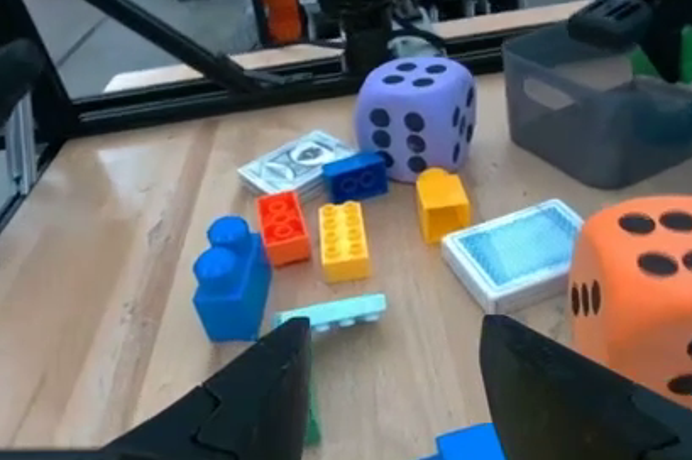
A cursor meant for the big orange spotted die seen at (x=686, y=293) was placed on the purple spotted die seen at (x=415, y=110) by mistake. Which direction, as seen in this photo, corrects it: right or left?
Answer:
right
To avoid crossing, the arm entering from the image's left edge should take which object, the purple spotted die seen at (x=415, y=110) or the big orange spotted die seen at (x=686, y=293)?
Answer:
the purple spotted die
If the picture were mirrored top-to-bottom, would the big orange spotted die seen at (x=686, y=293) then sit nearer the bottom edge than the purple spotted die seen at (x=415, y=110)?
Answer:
no
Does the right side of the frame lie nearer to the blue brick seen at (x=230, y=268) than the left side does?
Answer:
no
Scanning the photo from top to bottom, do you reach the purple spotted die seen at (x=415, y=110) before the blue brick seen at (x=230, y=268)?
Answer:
yes
